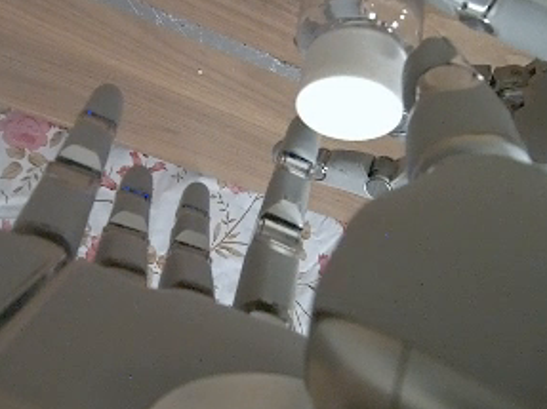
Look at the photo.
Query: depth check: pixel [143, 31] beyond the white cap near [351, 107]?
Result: yes
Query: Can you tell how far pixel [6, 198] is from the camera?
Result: approx. 48.1 cm
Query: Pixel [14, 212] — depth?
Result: approx. 48.2 cm
